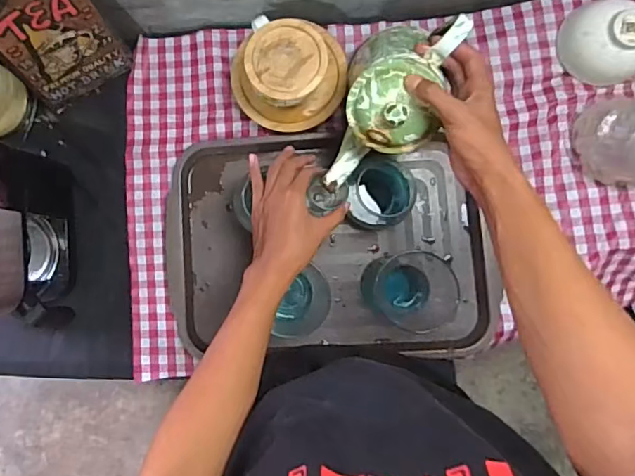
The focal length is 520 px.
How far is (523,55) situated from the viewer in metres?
0.744

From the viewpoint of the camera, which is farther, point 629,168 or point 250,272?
point 629,168

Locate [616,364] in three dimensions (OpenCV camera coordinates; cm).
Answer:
(19.1, 8.0, 39.4)

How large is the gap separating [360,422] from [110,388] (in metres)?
1.198

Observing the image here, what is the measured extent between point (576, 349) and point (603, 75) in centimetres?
46.6

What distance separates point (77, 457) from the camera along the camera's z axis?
137.7cm

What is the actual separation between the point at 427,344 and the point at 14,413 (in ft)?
3.962

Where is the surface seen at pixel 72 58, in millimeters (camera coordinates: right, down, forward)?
(-328, -240, 634)

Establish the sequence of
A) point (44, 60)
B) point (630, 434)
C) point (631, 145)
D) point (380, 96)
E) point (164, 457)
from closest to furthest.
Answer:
point (630, 434) → point (164, 457) → point (380, 96) → point (44, 60) → point (631, 145)

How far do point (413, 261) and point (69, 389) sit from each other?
1101mm

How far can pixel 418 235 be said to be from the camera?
748mm

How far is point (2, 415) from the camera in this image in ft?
4.418

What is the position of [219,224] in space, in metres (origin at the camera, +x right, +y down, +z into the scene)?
(-0.143, -0.020, 0.730)

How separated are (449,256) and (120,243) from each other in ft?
1.491

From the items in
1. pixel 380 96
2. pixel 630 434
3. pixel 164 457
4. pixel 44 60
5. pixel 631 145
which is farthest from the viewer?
pixel 631 145

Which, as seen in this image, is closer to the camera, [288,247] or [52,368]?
[288,247]

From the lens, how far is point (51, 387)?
53.72 inches

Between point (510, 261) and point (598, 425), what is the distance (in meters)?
0.132

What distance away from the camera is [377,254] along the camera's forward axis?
739 millimetres

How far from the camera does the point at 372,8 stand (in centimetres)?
73.6

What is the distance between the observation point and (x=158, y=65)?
2.369 feet

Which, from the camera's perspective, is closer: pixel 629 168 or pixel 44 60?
pixel 44 60

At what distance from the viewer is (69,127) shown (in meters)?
0.708
